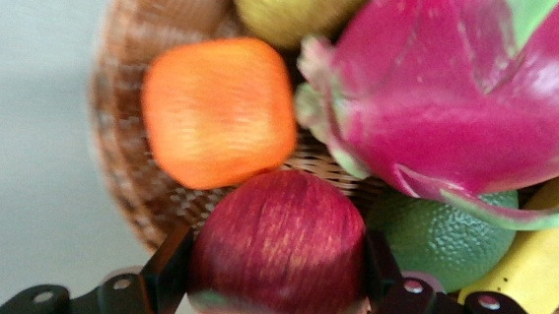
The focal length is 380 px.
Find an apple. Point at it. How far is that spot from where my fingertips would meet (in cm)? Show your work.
Where the fingertips would meet: pixel (278, 258), depth: about 16.4 cm
Apple: pixel (276, 267), depth: about 12.3 cm
Ahead = object depth - fingertip depth = 12.3 - 16.4 = -4.1 cm
Right of the fingertips: about 0.2 cm
Down from the fingertips: about -1.3 cm
Total distance = sqrt(ahead^2 + right^2 + down^2) = sqrt((-4.1)^2 + 0.2^2 + (-1.3)^2) = 4.3 cm
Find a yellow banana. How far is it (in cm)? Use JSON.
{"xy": [543, 265], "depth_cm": 18.8}
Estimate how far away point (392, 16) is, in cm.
14.2
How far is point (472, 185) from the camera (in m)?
0.14
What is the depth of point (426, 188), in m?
0.15
